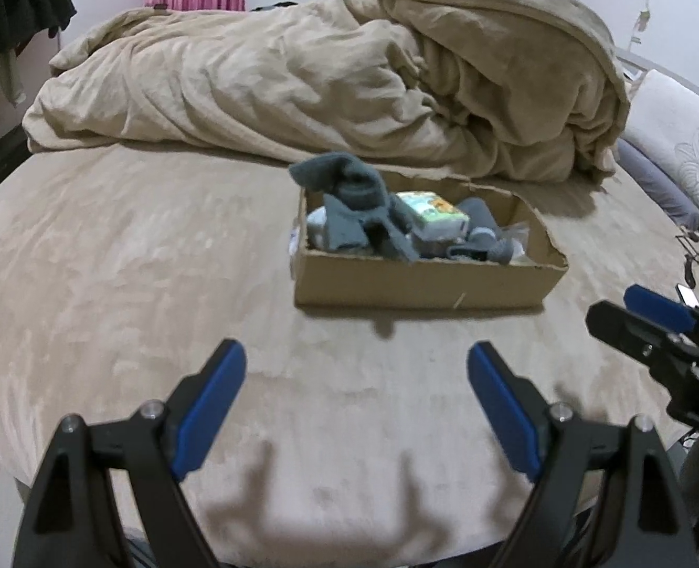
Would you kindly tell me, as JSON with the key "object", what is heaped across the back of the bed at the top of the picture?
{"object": "tan blanket"}
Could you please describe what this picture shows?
A robot's dark grippers with blue pads are in front of a bed, on which an open cardboard box holds grey cloth items and a small colourful packet, with a large tan blanket heaped behind it.
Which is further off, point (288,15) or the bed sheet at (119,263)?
Point (288,15) is farther.
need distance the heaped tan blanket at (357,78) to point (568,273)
Estimated: 37.6 centimeters.
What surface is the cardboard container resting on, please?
A bed with a beige cover
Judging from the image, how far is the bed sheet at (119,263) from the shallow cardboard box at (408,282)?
Roughly 27.8 centimeters in a straight line.
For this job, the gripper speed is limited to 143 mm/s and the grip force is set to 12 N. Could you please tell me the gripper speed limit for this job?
143 mm/s
